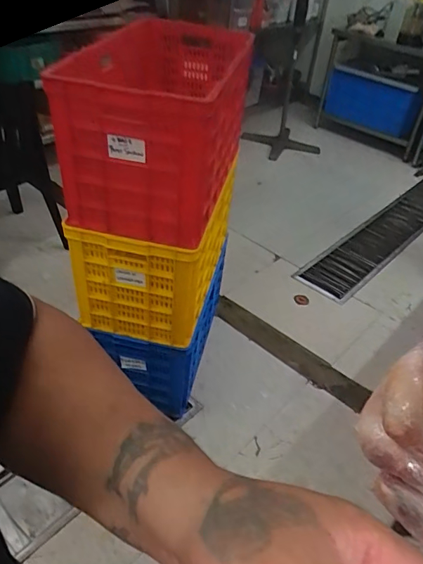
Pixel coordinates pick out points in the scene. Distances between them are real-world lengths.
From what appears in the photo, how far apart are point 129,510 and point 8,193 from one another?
2026 mm

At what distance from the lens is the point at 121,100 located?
2.745 ft

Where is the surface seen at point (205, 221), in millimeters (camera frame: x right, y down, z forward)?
(-15, -149, 1116)

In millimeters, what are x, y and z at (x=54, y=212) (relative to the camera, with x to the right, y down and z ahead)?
(-741, -330, 2143)

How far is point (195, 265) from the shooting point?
113.8cm

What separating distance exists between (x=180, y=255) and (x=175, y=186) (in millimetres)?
179

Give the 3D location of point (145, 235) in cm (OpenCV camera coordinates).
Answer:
(-15.6, -10.9, 107.9)

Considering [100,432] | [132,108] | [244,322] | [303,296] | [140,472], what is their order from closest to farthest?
[140,472]
[100,432]
[132,108]
[244,322]
[303,296]

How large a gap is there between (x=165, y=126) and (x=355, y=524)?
0.83m

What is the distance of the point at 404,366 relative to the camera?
1.454 feet

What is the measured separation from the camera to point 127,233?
1.08 metres

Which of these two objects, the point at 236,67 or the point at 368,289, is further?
the point at 368,289

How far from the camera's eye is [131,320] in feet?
4.25

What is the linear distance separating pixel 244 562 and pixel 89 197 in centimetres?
93.0

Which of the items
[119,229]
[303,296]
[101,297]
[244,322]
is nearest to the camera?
[119,229]

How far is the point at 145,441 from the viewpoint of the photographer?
254 mm

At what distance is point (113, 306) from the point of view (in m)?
1.27

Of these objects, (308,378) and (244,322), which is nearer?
(308,378)

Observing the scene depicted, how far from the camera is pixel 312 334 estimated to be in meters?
2.10

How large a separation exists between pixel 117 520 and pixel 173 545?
0.177 ft

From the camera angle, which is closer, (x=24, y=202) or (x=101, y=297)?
(x=101, y=297)

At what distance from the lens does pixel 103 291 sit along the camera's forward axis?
124.2cm
